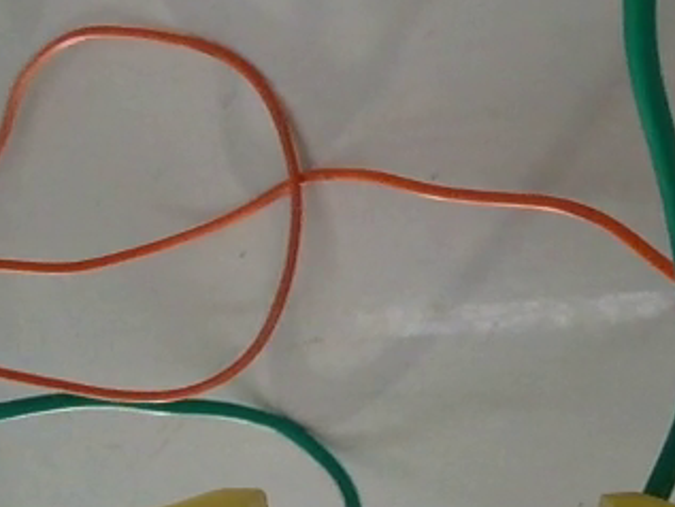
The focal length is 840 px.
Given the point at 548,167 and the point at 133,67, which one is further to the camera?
the point at 133,67

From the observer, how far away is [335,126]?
13.0 cm

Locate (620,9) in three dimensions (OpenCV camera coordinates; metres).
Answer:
(0.036, -0.031, 0.103)

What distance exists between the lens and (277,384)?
0.516 feet

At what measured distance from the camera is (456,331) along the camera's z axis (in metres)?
0.134

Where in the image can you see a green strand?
[665,148]

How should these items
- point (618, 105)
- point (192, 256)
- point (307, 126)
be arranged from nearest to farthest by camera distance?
point (618, 105)
point (307, 126)
point (192, 256)

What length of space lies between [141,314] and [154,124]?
4.0 cm

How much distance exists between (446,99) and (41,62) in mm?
77

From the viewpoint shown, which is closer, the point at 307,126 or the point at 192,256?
the point at 307,126

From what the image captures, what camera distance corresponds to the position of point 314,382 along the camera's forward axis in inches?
6.01

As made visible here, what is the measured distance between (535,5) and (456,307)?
49 mm

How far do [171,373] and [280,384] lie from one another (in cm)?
2.6

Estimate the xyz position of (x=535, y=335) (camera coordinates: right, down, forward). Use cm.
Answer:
(3.1, 1.3, 12.7)

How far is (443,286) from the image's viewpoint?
132 mm

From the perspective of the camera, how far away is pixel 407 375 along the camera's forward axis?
0.142 m

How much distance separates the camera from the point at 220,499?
0.089 m

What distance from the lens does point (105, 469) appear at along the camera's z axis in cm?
19.3
